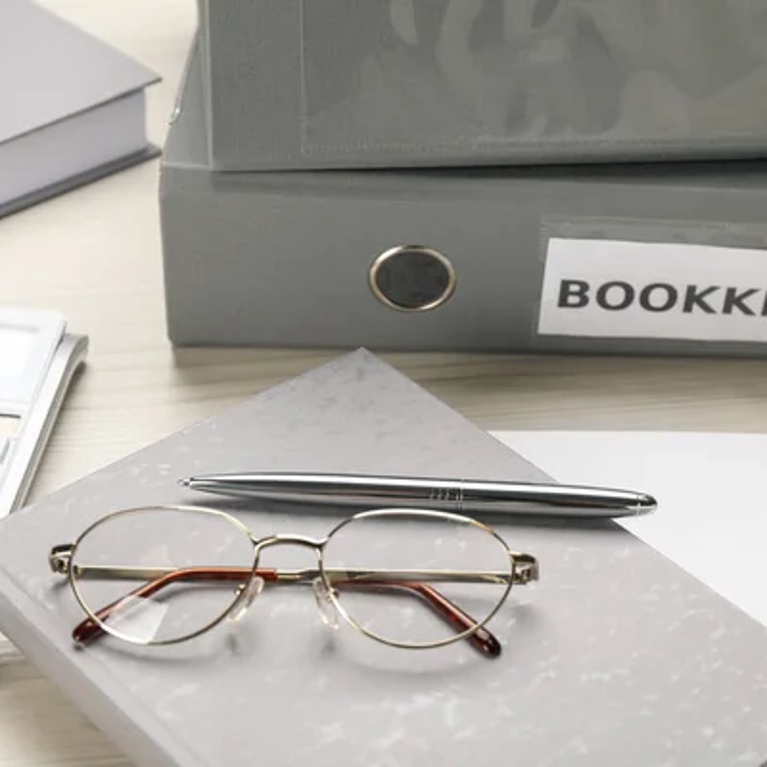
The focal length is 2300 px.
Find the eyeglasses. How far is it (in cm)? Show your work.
Pixel: (342, 576)
Edge pixels: (50, 564), (537, 576)
Apparent span = sqrt((537 - 50)**2 + (576 - 564)**2) = 487 px
Physical span ~ 13.2 cm
Distance = focal length * physical span / apparent span = 2300 * 13.2 / 487 = 62.3 cm
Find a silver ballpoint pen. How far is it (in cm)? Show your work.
Pixel: (428, 491)
Edge pixels: (183, 480), (654, 503)
Apparent span = sqrt((654 - 183)**2 + (503 - 480)**2) = 472 px
Physical span ~ 13.3 cm
Distance = focal length * physical span / apparent span = 2300 * 13.3 / 472 = 64.8 cm
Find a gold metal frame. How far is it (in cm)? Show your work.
Pixel: (313, 578)
Edge pixels: (52, 570), (532, 581)
Apparent span = sqrt((532 - 52)**2 + (581 - 570)**2) = 480 px
Physical span ~ 12.9 cm
Distance = focal length * physical span / apparent span = 2300 * 12.9 / 480 = 61.8 cm
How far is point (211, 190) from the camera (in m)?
0.71
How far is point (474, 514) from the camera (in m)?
0.65
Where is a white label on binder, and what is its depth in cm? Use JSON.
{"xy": [762, 296], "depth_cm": 73.8}
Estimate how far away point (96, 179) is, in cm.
81.7
